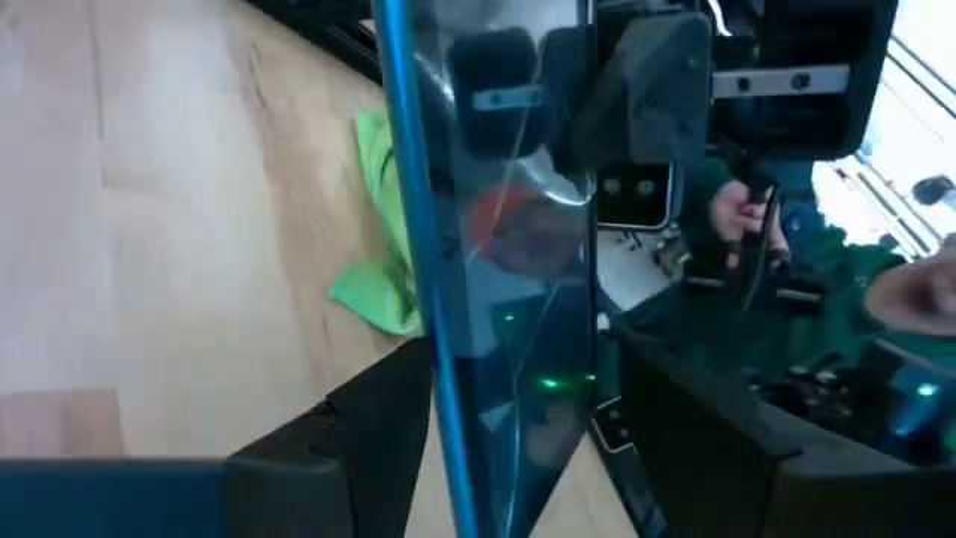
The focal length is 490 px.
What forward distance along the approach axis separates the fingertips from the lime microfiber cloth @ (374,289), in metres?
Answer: Looks like 0.194 m.
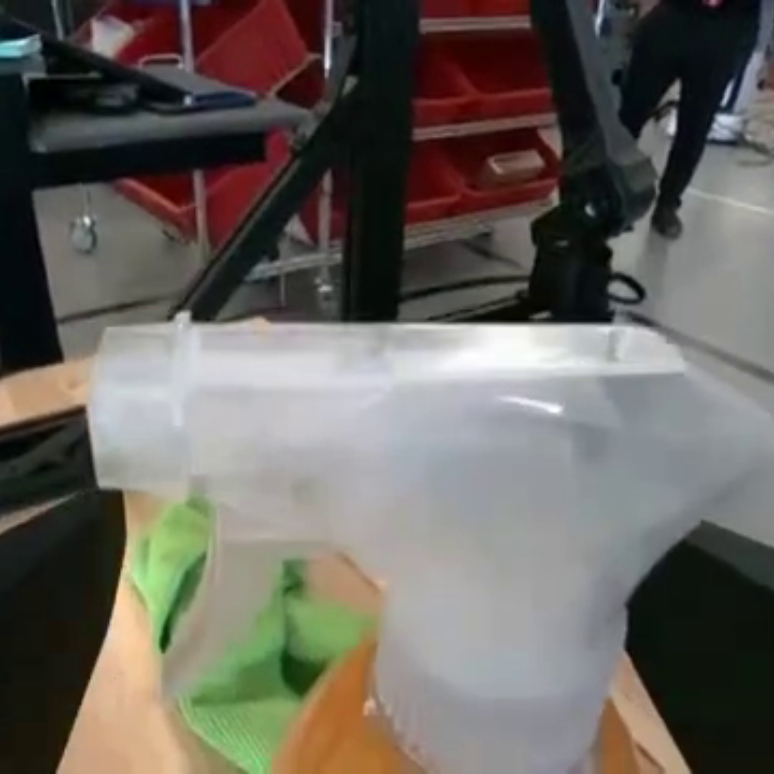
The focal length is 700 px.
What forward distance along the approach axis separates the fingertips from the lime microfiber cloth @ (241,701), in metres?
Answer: Looks like 0.131 m.
